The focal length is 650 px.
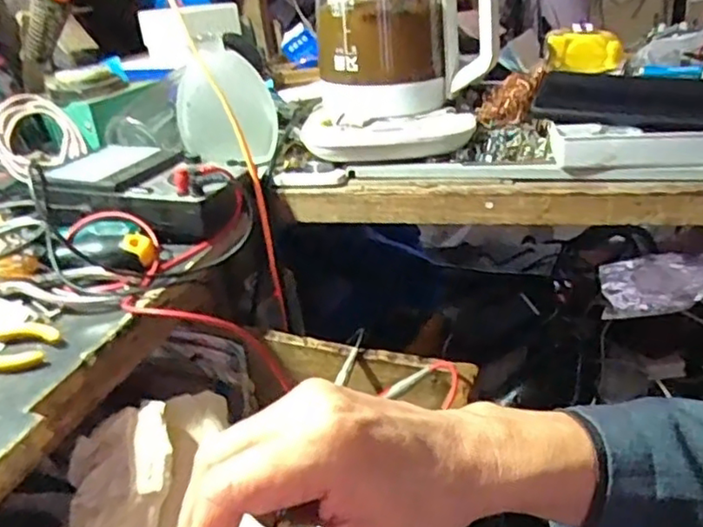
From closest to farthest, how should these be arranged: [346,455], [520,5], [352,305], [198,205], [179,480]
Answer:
[346,455] → [179,480] → [198,205] → [352,305] → [520,5]

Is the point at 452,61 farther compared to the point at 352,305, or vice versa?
the point at 352,305

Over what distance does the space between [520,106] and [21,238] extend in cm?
45.0

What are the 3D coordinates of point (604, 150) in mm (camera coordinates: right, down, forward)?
(208, -93, 525)

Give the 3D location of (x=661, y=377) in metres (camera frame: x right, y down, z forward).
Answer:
(0.366, 0.134, 0.752)

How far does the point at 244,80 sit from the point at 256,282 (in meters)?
0.202

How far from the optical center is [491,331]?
0.911 meters

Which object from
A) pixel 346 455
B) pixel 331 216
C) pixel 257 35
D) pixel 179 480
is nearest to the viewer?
pixel 346 455

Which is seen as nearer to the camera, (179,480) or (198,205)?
(179,480)

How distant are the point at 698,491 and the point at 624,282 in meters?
0.547

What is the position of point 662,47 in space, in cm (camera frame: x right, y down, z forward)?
(30.8, -21.5, 62.9)

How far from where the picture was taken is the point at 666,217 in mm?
516

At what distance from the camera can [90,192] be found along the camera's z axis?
1.772 feet

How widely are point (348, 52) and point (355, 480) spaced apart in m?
0.474

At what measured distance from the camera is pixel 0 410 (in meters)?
0.380

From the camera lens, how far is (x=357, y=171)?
1.982ft

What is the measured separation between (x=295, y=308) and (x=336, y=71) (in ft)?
0.828

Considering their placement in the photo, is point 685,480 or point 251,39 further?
point 251,39

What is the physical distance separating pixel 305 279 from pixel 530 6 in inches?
74.05

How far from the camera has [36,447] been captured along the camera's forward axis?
0.362 m

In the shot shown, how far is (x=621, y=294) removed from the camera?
2.499 ft

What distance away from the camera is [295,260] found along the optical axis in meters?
0.885

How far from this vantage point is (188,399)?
0.475 meters
